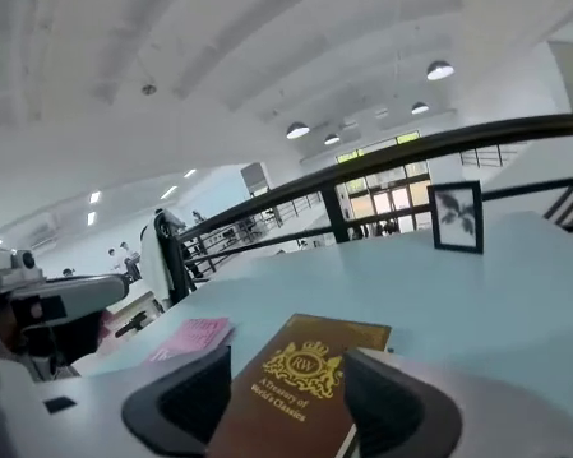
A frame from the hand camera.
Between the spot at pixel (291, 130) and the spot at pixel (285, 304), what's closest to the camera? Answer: The spot at pixel (285, 304) is nearer the lens.
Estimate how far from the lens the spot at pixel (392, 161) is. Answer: The spot at pixel (392, 161) sits about 594 millimetres away.
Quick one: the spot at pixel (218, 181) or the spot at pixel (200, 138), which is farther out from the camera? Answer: The more distant is the spot at pixel (218, 181).
